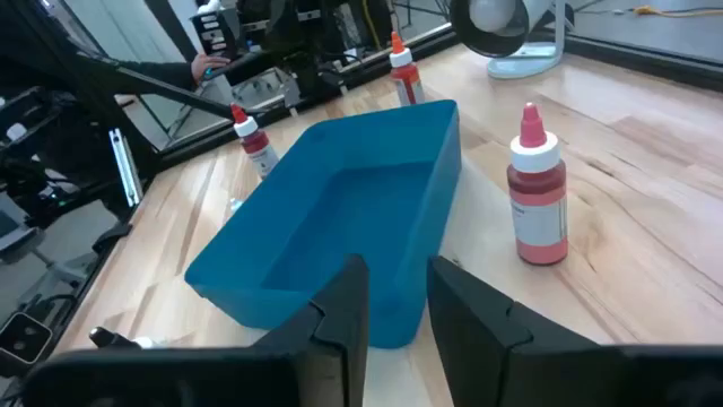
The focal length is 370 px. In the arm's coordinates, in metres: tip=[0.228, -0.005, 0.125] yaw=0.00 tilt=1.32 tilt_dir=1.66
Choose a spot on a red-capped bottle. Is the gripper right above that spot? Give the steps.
Red-capped bottle: pixel (536, 170)
Going straight down, the gripper lands: below the image
Error right in the image ≈ 0.079 m
Error up in the image ≈ 0.115 m
Image right, in the arm's axes = (cos(yaw), sin(yaw)) = (cos(0.00), sin(0.00)) = (1.000, 0.000)
Image up, in the arm's axes = (-sin(yaw), cos(yaw)) = (0.000, 1.000)
Move = error right × image right + error up × image up = 0.079 × (1.000, 0.000) + 0.115 × (0.000, 1.000) = (0.079, 0.115) m
Goal = tip + move = (0.228, -0.005) + (0.079, 0.115) = (0.307, 0.110) m
Distance to move = √(0.079² + 0.115²) = 0.140 m
Lined up (within 0.02 m)? 0.140 ≥ 0.02, so no
